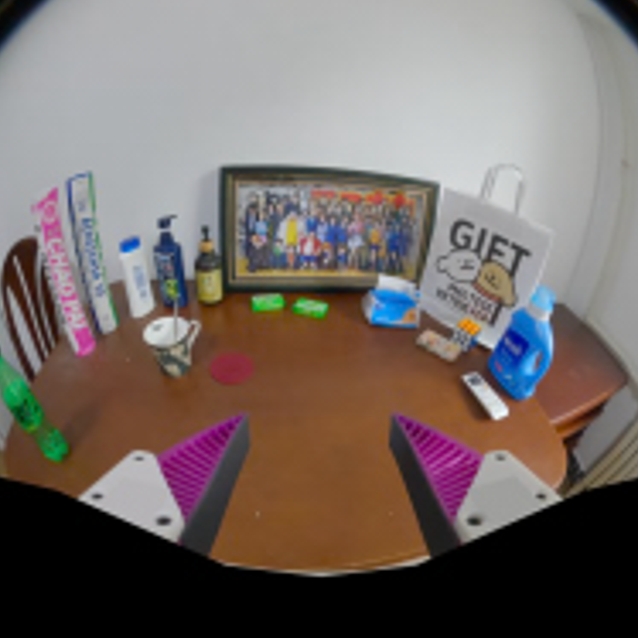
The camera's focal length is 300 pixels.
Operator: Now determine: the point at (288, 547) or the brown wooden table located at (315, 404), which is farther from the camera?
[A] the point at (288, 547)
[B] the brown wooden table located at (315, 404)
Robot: B
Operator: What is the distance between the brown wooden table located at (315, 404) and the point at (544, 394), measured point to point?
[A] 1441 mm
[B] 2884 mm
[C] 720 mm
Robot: C
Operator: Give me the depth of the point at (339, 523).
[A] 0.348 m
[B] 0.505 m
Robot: A
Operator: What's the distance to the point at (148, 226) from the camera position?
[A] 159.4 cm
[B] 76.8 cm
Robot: B
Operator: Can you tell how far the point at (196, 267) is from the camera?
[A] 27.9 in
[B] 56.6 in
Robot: A
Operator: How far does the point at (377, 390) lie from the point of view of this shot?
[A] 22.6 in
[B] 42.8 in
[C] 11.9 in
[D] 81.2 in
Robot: A
